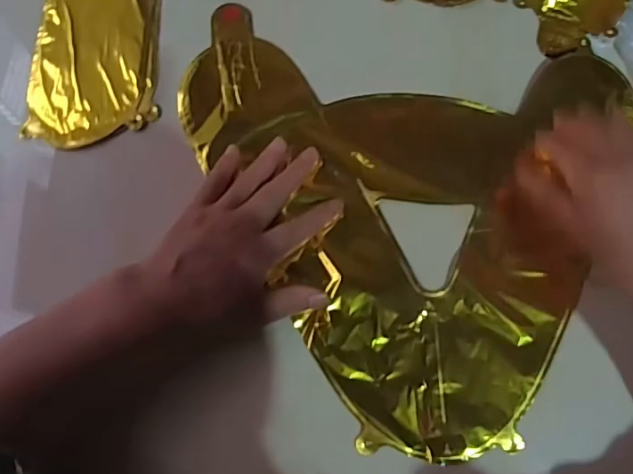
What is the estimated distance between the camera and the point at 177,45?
446 mm

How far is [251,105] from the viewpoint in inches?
16.97

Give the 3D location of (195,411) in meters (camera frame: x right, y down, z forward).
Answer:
(-0.090, 0.120, 0.362)

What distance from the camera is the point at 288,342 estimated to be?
0.386 meters

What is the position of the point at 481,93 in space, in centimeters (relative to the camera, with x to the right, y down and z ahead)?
(13.6, -12.0, 43.1)

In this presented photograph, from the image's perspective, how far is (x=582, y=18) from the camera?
45.4 centimetres

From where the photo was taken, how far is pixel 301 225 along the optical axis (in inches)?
15.12

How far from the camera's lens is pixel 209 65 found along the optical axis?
0.440 meters

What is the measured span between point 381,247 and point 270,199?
0.091 meters

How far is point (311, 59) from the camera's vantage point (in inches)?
17.49

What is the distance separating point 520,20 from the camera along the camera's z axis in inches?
17.79

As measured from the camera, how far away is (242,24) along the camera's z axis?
1.474 feet

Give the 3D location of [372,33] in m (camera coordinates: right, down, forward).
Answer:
(0.043, -0.174, 0.447)
